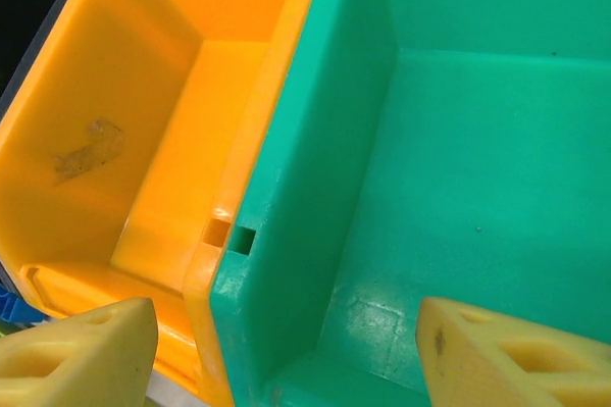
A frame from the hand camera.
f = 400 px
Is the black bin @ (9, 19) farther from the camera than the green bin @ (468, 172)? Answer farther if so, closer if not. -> farther
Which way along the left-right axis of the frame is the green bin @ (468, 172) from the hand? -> right
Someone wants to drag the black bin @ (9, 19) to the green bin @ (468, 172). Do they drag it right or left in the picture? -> right
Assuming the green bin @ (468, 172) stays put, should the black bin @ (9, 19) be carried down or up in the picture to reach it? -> down
